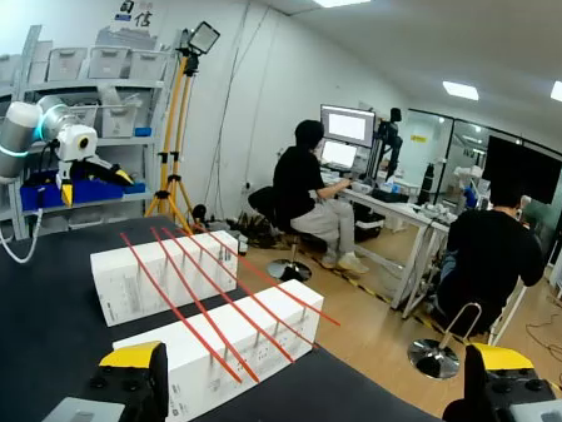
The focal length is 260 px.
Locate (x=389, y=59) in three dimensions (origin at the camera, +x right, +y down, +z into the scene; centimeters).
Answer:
(158.8, -241.3, 337.6)

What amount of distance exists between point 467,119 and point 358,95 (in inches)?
103.33

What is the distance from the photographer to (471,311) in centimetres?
93.8

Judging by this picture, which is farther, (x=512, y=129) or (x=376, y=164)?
(x=512, y=129)

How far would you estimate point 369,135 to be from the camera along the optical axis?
225.7 cm

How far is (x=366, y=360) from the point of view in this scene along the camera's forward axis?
125.5cm

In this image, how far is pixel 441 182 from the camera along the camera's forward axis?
4824 millimetres

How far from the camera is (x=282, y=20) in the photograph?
2.640 meters

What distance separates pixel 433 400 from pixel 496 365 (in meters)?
1.467

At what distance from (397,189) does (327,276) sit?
92.5 centimetres

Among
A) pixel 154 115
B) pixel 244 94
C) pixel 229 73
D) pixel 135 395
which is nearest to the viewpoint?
pixel 135 395

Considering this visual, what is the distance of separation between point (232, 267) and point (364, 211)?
303.5 centimetres

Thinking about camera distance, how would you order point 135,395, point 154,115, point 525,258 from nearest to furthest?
point 135,395, point 525,258, point 154,115

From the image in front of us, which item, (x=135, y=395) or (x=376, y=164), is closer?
(x=135, y=395)

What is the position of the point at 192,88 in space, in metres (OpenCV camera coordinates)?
(-0.905, -1.213, 2.316)

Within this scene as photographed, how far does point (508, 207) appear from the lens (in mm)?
918

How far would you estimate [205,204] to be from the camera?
285.9cm

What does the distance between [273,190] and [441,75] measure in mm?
3462

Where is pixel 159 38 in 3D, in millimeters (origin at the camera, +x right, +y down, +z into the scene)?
(-1196, -1629, 1904)

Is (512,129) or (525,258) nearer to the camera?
(525,258)

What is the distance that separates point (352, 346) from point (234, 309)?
4.376 ft

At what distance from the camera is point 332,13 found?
240.1 centimetres

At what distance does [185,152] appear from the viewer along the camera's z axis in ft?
8.248
